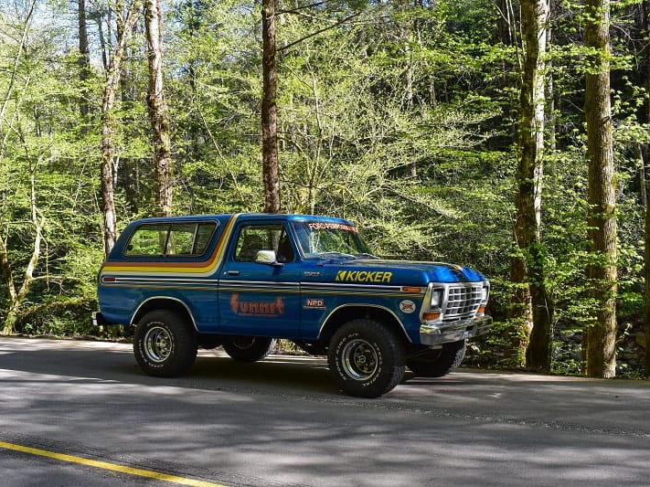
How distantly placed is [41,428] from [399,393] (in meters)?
4.12

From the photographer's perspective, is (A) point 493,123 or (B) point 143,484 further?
(A) point 493,123

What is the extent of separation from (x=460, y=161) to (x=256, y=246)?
421 inches

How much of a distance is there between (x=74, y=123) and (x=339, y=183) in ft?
34.4

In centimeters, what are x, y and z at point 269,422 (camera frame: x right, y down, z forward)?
(-56, 179, 650)

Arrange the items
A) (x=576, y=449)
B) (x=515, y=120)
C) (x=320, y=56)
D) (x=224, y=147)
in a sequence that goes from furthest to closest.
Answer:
(x=224, y=147) → (x=320, y=56) → (x=515, y=120) → (x=576, y=449)

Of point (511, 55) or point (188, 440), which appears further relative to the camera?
point (511, 55)

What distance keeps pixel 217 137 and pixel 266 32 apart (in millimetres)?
8796

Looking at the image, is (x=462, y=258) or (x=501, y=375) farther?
(x=462, y=258)

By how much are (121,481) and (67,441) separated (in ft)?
4.32

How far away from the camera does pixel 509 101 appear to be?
16.1m

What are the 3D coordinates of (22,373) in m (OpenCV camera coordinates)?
(-4.45, 1.91, 9.48)

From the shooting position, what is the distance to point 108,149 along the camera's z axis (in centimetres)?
1895

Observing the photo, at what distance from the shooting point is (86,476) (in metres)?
4.87

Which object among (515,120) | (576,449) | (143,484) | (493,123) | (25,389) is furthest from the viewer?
(493,123)

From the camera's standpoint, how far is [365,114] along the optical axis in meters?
19.2

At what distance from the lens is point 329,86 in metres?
18.2

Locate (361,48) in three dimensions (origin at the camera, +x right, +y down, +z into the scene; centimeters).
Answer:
(107, -573, 1919)

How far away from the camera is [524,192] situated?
452 inches

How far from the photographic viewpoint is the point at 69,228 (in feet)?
76.0

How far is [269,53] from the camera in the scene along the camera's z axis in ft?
43.8

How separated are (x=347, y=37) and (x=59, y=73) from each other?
10.0 meters

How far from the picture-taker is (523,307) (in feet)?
40.5
